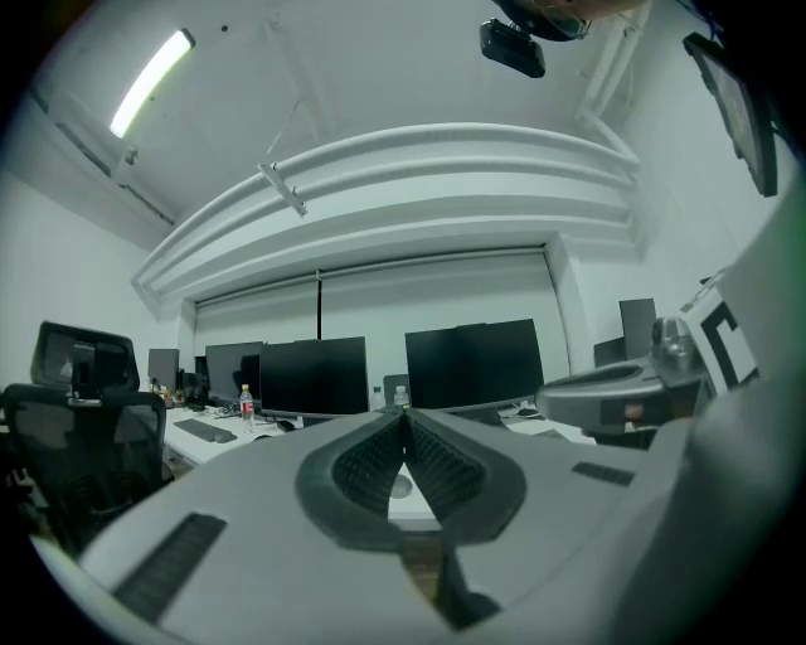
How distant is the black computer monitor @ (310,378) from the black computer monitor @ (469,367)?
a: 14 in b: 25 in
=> b: 25 in
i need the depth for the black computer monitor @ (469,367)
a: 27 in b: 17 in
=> a: 27 in
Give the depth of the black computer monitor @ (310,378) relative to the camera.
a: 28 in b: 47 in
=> a: 28 in
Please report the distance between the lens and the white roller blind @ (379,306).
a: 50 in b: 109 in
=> a: 50 in
